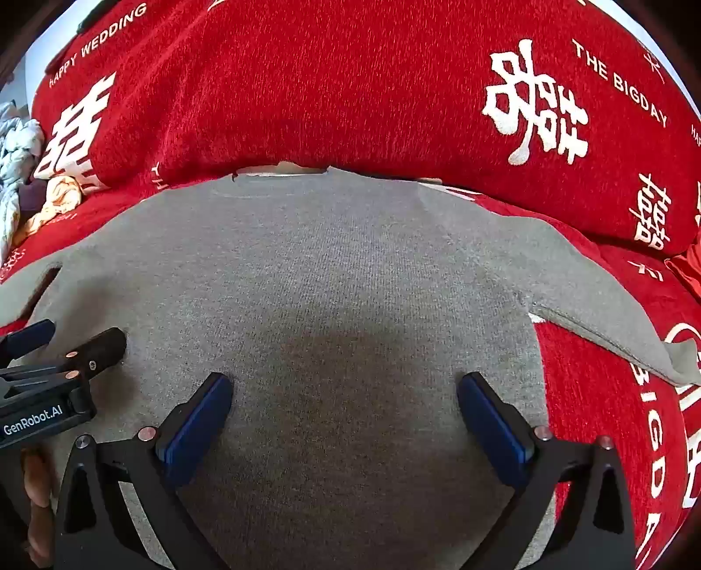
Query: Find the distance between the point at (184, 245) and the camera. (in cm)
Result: roughly 19.1 cm
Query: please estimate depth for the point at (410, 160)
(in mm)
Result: roughly 294 mm
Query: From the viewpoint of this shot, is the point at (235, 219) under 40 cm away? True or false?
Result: true
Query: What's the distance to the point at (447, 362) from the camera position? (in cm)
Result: roughly 11.8 cm
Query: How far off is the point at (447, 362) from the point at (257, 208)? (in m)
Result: roughly 0.211 m
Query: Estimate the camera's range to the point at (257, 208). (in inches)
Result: roughly 9.3 in
